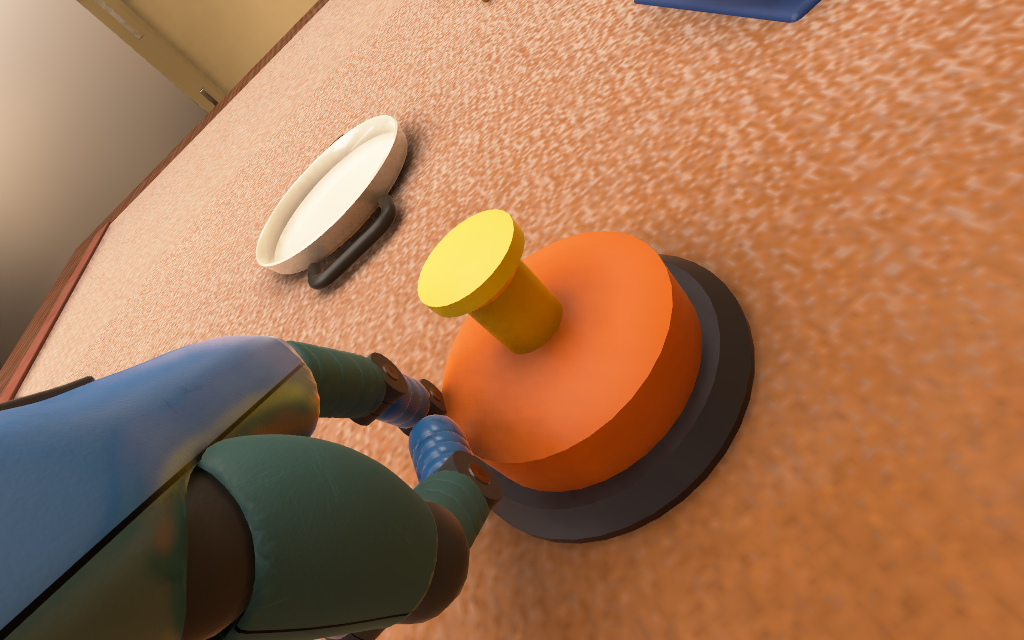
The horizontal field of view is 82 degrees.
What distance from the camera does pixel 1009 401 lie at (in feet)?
0.428

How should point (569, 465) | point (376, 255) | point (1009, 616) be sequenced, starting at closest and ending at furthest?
point (1009, 616) < point (569, 465) < point (376, 255)

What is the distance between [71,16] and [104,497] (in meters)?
2.715

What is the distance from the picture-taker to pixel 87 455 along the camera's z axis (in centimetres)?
6.4

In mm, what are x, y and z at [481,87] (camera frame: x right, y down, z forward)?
(-23, -174, 440)

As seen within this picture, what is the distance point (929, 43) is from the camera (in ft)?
0.666

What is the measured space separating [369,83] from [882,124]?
579 millimetres

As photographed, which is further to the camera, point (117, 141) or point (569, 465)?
point (117, 141)

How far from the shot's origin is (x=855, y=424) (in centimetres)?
14.7

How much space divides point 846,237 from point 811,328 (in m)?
0.033

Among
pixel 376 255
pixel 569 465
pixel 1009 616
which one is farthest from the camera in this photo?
pixel 376 255

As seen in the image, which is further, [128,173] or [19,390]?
[128,173]

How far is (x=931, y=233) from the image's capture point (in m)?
0.163

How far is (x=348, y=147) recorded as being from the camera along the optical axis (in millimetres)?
520

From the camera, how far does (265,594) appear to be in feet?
0.251

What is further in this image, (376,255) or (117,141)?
(117,141)

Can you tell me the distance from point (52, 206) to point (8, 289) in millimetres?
418

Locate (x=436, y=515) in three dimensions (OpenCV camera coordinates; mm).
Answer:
(-15, 38, 114)

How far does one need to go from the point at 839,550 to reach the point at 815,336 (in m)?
0.059

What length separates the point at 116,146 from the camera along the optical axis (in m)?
2.292

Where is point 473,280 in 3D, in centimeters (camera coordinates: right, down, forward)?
(-1.0, -1.0, 15.2)

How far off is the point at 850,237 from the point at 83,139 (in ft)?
9.114

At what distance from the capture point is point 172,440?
0.077 metres
